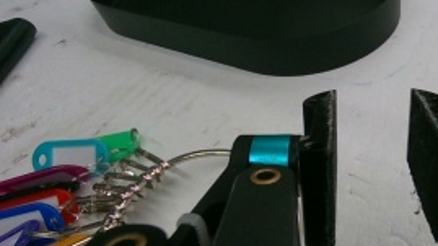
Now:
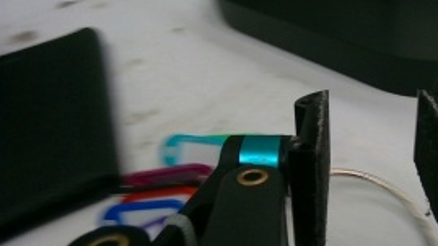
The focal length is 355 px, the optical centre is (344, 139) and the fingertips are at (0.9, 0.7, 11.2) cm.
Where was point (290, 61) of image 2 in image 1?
[175, 58]
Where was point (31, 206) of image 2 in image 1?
out of view
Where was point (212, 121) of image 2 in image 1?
[94, 125]
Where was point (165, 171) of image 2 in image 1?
[32, 176]
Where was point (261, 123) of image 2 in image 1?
[144, 120]
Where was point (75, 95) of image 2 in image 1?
out of view
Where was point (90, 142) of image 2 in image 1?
out of view
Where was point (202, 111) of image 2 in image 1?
[84, 117]
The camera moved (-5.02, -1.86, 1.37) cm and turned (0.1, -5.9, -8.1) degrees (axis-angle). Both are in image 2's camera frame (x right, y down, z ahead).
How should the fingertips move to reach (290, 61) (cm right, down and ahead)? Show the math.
Match in image 1: (175, 58)
Lens distortion: small
With the camera's turn undone = (175, 58) rotated by (-0.1, 5.9, 8.1) degrees = (230, 42)
Parallax in x = 230 - 290 = -60 px
Pixels from centre = 230 - 344 = -114 px
Depth = (focal length × move right - pixels from centre × move ahead) / parallax = (355 × (-5.02) - (-114) × 1.37) / (-60) = (-1782.1 - (-156.18)) / (-60) = -1625.92 / (-60) = 27.1 cm
Right of the camera = (x - centre x) × depth / focal length = (290 - 344) × 27.1 / 355 = -4.1 cm
Down from the camera = (y - centre y) × depth / focal length = (61 - 139) × 27.1 / 355 = -6.0 cm
From the fingertips = (right, down, depth) - fingertips = (-4.1, -6.0, 27.1) - (0.9, 0.7, 11.2) = (-5.0, -6.7, 15.9) cm
Between the fingers? no
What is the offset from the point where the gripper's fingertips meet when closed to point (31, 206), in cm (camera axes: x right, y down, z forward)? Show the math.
Match in image 1: out of view, so can't triangulate
Estimated depth ≈ 18.1 cm
Right of the camera = (x - centre x) × depth / focal length = (31 - 344) × 18.1 / 355 = -16.0 cm
Down from the camera = (y - centre y) × depth / focal length = (206 - 139) × 18.1 / 355 = 3.4 cm
From the fingertips = (right, down, depth) - fingertips = (-16.0, 3.4, 18.1) - (0.9, 0.7, 11.2) = (-16.9, 2.7, 6.9) cm
Between the fingers? no
